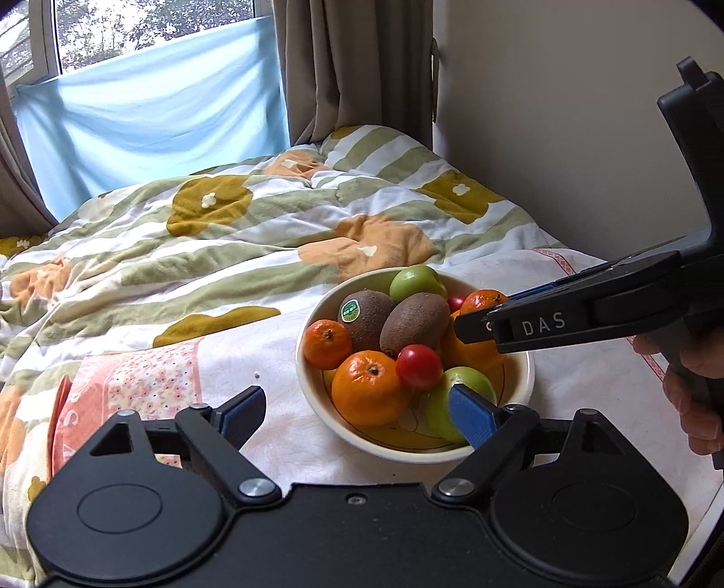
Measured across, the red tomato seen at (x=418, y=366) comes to 1.2 inches.
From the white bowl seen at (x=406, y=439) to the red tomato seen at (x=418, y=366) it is 2.5 inches.
